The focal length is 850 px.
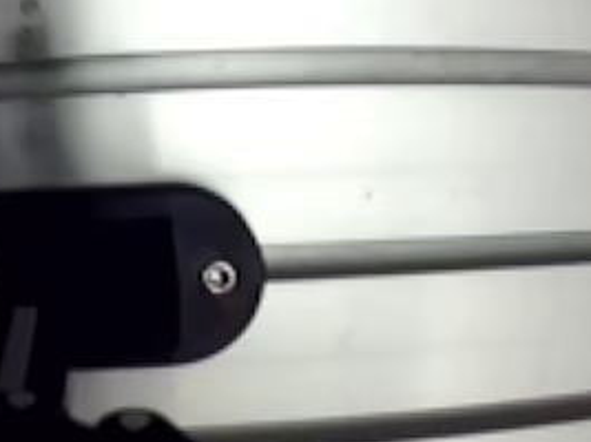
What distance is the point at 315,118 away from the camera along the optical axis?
0.213 meters

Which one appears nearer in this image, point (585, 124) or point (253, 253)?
point (253, 253)

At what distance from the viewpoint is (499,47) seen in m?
0.218

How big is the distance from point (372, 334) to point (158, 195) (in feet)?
0.231

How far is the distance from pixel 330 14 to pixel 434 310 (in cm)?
8.4

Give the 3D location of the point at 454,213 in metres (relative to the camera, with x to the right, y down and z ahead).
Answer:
(0.043, -0.002, 0.225)

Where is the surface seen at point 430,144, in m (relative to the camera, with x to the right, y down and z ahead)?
(0.036, -0.020, 0.220)

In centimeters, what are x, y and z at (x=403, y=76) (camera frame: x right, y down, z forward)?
(2.9, -3.8, 22.0)

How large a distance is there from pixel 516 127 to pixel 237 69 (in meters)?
0.076

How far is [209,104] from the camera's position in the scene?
0.207 m

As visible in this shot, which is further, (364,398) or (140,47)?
(364,398)

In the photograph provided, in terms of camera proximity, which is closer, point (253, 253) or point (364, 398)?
point (253, 253)

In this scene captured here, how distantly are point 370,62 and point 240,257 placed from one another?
0.200 ft

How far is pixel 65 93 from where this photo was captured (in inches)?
7.95

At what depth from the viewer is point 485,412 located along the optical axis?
0.805ft

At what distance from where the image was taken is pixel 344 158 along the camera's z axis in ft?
0.710

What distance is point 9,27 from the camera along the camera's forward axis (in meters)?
0.194

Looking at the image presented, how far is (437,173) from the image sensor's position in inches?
8.73

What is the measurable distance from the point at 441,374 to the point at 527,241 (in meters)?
0.045

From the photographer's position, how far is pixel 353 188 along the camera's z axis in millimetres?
218

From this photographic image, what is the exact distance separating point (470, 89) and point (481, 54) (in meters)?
0.011
